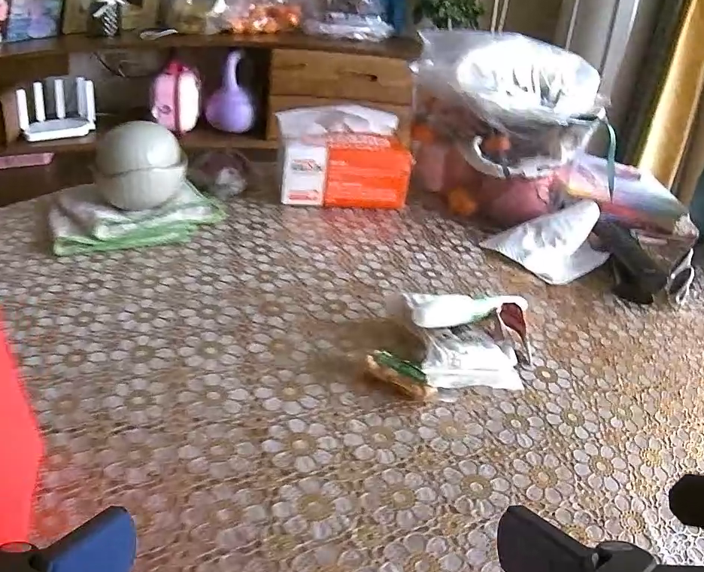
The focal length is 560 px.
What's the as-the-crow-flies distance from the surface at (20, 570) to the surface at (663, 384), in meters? 0.475 m
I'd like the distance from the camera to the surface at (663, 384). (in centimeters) 42.1 cm
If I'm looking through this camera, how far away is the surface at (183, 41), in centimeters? 148.6 cm
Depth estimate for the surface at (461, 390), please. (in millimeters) 380 mm
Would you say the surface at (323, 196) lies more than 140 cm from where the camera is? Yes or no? No
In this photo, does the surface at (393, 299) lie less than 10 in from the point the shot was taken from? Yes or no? No
